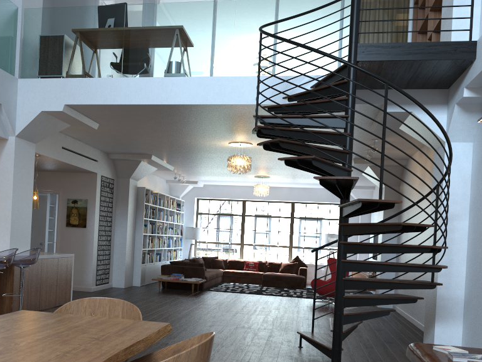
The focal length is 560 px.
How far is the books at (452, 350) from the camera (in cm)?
448.1
